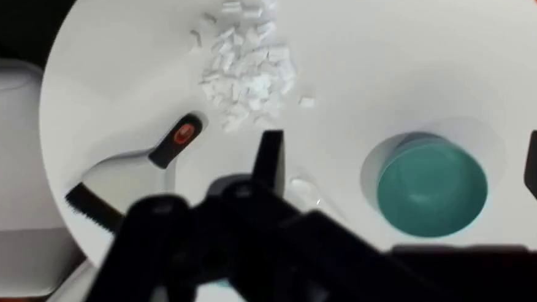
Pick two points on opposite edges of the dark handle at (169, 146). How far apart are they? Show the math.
Physical size ~ 10.5 cm
Endpoints: (153, 163), (198, 118)
Size in pixels = sqrt((198 - 153)**2 + (163 - 118)**2) = 64 px
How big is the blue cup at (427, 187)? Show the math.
Physical size ~ 16.9 cm
Endpoints: (384, 164), (478, 214)
Size in pixels = sqrt((478 - 384)**2 + (214 - 164)**2) = 106 px
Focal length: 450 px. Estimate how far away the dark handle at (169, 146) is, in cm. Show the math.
Distance from the camera = focal length * physical size / size in pixels = 450 * 10.5 / 64 = 73.8 cm
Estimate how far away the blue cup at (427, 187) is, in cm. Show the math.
Distance from the camera = focal length * physical size / size in pixels = 450 * 16.9 / 106 = 71.7 cm
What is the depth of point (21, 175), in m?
1.133
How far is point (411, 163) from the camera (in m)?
0.736
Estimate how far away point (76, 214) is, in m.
0.813
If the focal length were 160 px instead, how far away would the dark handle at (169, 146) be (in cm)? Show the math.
Distance from the camera = focal length * physical size / size in pixels = 160 * 10.5 / 64 = 26.2 cm
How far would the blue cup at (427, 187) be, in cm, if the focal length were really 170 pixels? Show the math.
Distance from the camera = focal length * physical size / size in pixels = 170 * 16.9 / 106 = 27.1 cm
